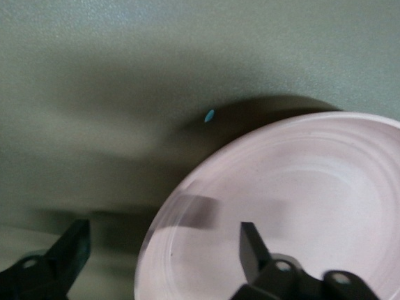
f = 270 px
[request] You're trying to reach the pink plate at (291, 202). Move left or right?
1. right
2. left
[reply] 1
